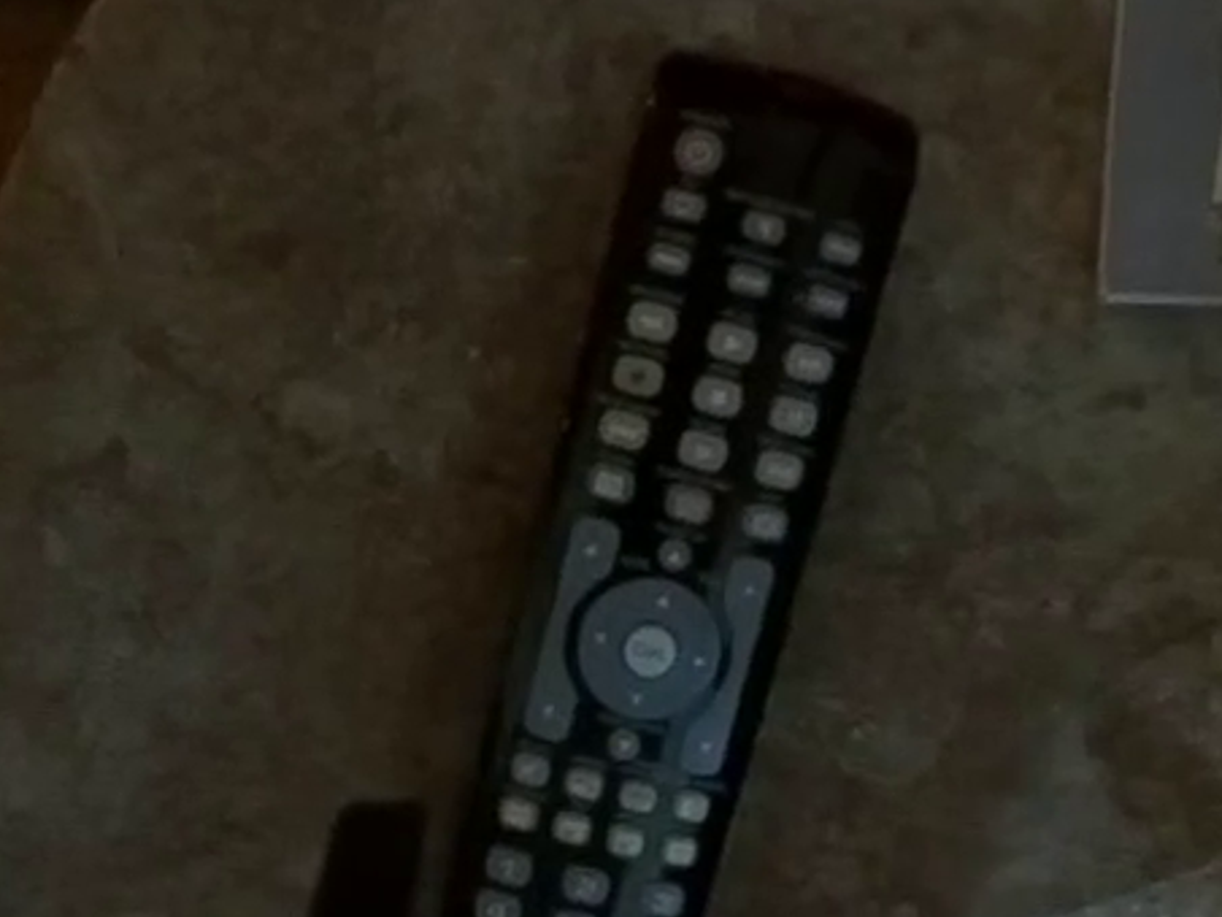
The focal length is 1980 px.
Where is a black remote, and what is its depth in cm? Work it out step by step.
Position in the image: (769, 158)
Edges: (531, 583), (779, 651)
Apparent size = √((779 - 531)² + (651 - 583)²) = 257 px
Physical size ≈ 4.6 cm
Depth = focal length × physical size / apparent size = 1980 × 4.6 / 257 = 35.4 cm
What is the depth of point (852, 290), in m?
0.345
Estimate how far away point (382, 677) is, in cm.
38.1
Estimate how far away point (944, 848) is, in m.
0.393
